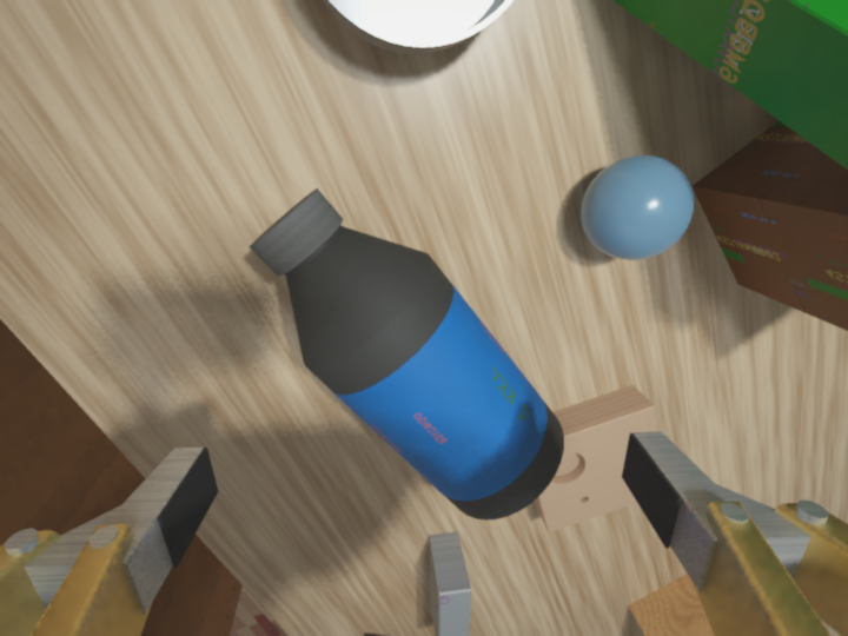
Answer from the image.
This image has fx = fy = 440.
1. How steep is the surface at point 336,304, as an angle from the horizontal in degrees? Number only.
32
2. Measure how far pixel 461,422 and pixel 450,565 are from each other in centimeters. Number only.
13.1
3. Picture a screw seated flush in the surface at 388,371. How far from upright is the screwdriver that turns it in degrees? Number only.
2
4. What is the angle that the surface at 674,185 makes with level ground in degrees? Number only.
36
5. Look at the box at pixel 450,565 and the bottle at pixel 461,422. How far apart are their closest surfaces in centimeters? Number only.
6.3
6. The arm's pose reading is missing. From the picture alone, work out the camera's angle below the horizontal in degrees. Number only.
65
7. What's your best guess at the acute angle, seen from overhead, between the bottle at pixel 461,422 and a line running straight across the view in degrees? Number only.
53
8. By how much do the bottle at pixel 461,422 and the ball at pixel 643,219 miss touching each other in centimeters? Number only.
5.4
